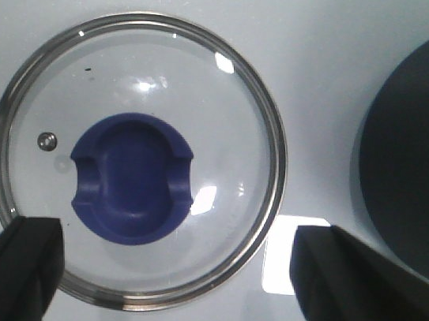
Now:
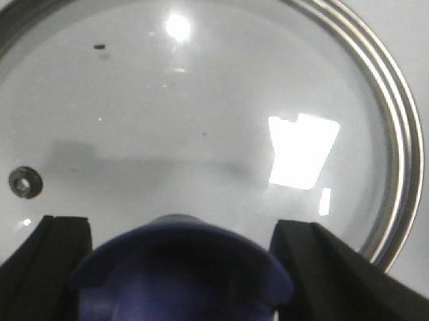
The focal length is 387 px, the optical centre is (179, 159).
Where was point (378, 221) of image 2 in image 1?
[272, 161]
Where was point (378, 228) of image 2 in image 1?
[273, 165]
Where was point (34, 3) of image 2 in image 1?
[51, 52]
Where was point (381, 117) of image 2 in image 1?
[251, 92]
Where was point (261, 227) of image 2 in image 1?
[199, 176]
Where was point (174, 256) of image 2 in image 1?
[127, 142]
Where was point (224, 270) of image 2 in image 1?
[154, 144]
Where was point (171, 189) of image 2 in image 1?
hidden
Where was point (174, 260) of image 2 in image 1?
[128, 144]
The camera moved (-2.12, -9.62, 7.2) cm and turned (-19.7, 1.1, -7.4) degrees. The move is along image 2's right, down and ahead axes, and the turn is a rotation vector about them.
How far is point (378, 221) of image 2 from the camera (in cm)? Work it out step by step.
Same point in image 1: (272, 161)
Lens distortion: small
With the camera's turn undone = (272, 161) rotated by (19.7, -1.1, 7.4) degrees = (277, 36)
Disparity in y = 36 - 221 = -185 px
Pixels from centre = 36 - 159 = -123 px
Depth = (focal length * move down - pixels from centre * move ahead) / disparity = (387 * (-9.62) - (-123) * 7.2) / (-185) = (-3722.94 - (-885.6)) / (-185) = -2837.34 / (-185) = 15.3 cm
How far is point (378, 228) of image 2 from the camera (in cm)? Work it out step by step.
Same point in image 1: (273, 165)
Lens distortion: small
With the camera's turn undone = (273, 165) rotated by (19.7, -1.1, 7.4) degrees = (277, 40)
Disparity in y = 40 - 228 = -188 px
Pixels from centre = 40 - 159 = -119 px
Depth = (focal length * move down - pixels from centre * move ahead) / disparity = (387 * (-9.62) - (-119) * 7.2) / (-188) = (-3722.94 - (-856.8)) / (-188) = -2866.14 / (-188) = 15.2 cm
